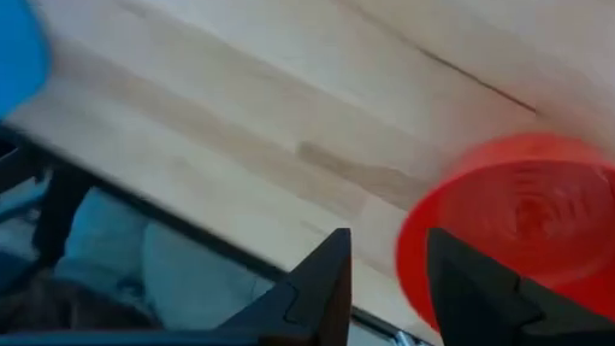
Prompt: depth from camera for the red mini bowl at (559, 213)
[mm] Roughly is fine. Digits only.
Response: 191

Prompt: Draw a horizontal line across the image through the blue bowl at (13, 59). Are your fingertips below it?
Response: Yes.

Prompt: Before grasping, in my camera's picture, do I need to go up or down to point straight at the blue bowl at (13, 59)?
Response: up

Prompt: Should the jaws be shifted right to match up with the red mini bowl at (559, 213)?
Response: Yes.

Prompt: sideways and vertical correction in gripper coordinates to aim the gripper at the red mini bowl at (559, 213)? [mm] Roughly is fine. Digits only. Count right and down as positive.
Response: (87, 26)

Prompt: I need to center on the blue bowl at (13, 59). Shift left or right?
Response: left

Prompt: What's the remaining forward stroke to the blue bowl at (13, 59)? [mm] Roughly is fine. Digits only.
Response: 122

